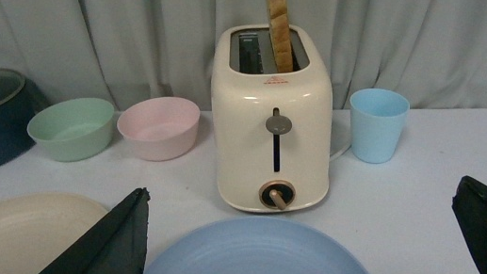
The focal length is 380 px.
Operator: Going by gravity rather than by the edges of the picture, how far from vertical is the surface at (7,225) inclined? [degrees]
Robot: 66 degrees
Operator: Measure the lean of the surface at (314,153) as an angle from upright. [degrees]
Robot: 2 degrees
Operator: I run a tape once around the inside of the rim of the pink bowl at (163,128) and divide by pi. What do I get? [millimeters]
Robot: 109 mm
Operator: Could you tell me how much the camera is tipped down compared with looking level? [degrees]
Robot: 36 degrees
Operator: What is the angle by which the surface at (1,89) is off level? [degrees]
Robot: 2 degrees
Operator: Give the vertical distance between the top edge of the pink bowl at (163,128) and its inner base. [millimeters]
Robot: 42 mm
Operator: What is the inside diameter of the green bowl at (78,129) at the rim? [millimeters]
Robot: 106 mm
